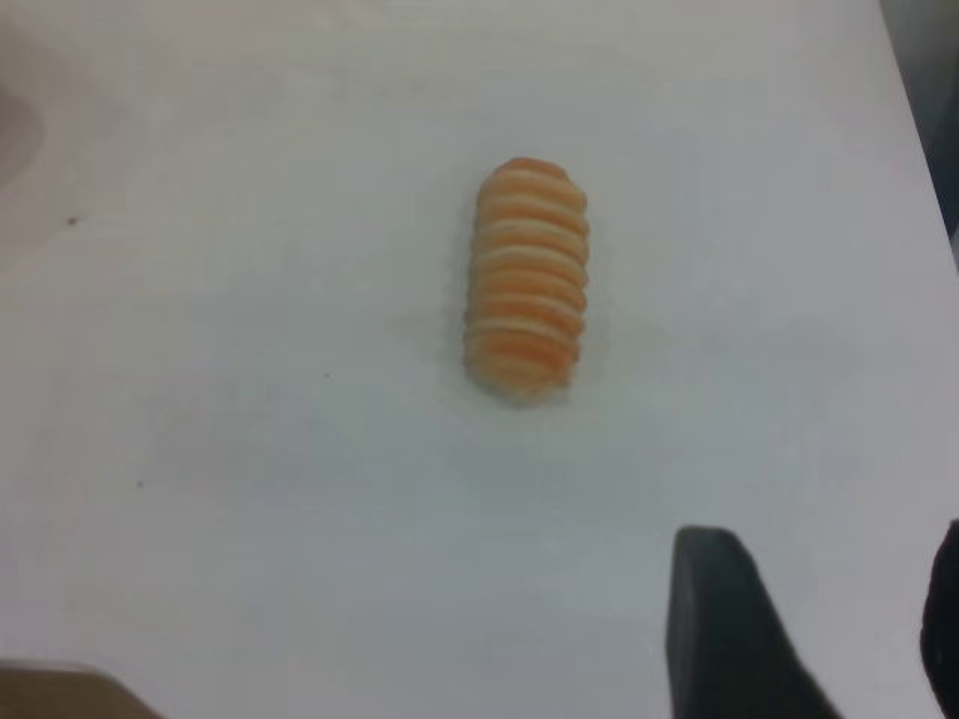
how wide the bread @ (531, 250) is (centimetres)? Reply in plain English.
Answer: The breadth of the bread @ (531, 250) is about 5.9 centimetres.
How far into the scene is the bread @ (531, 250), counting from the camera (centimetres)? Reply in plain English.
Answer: The bread @ (531, 250) sits 46.6 centimetres from the camera.
